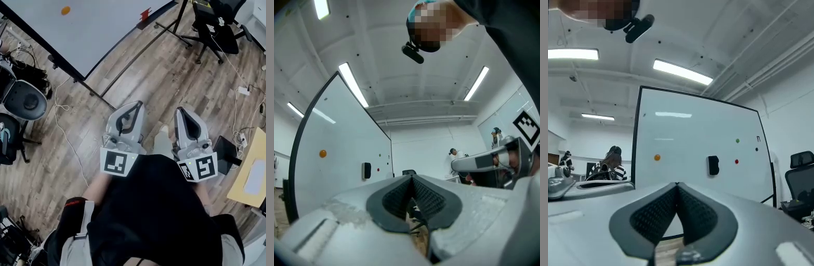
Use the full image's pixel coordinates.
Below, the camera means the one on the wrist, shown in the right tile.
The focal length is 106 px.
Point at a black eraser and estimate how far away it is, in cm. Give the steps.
Position in the image: (713, 164)
Edge pixels: (713, 155), (713, 175)
Size in pixels = 175 - 155 = 20 px
Physical size: about 12.1 cm
Distance from the camera = focal length * physical size / size in pixels = 106 * 12.1 / 20 = 64.1 cm
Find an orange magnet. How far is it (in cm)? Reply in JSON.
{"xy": [657, 158], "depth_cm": 55.9}
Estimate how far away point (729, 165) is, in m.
0.681
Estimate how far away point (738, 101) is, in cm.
302.8
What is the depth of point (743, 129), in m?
0.855
